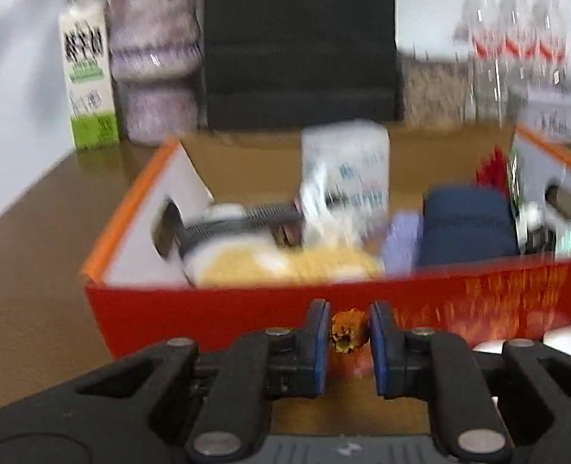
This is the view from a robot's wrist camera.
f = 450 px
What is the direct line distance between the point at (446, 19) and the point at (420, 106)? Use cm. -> 17.9 cm
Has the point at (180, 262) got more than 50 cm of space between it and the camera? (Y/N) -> N
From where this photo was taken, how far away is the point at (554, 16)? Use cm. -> 58.6 cm
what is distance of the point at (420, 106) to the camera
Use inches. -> 23.6 in
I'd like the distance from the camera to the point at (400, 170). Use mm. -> 417 mm
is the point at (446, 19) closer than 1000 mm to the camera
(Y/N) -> Y
